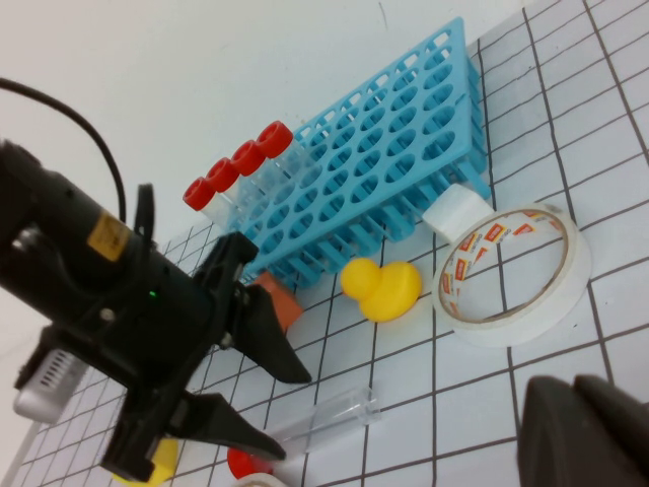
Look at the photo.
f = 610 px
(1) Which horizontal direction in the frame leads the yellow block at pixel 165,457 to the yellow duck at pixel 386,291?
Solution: right
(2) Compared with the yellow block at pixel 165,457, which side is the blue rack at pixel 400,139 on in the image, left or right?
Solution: right
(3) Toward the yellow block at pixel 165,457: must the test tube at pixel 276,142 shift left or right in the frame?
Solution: left
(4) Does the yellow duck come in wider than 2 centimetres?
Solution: yes
